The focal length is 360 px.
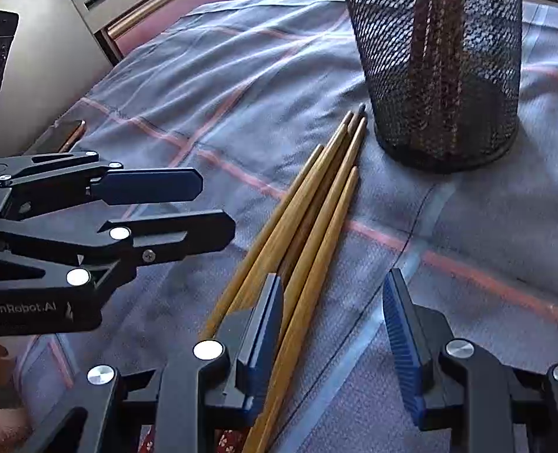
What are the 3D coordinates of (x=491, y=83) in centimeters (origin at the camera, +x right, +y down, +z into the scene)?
(8.6, -5.8, 12.0)

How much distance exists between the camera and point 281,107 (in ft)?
0.769

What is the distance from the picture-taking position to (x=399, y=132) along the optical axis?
16.0cm

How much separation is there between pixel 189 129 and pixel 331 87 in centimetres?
10.8

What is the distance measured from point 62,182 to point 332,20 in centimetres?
26.5

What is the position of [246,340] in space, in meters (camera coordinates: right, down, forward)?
(-0.009, 0.030, 0.091)

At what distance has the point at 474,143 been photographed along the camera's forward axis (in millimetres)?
144

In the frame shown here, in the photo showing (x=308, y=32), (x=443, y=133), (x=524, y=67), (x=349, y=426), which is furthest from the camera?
(x=308, y=32)

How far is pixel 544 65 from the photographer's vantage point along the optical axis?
16.7cm

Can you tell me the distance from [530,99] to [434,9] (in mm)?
112

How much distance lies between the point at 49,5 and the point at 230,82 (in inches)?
14.86

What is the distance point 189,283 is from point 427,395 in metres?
0.135

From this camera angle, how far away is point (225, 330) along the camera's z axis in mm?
97

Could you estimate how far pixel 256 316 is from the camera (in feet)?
0.332

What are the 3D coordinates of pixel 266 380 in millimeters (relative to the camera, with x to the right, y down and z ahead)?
(-4, 40, 88)

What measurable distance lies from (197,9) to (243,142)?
1.227ft

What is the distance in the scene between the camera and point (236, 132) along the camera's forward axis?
9.27 inches

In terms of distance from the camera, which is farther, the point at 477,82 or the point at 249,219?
the point at 249,219

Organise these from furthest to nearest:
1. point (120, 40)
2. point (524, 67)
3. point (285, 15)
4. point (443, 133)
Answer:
point (120, 40) > point (285, 15) > point (524, 67) > point (443, 133)

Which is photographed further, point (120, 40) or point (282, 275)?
point (120, 40)

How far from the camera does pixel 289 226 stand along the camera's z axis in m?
0.166

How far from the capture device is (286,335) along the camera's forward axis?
0.457 ft

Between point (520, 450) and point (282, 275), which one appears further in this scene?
point (282, 275)
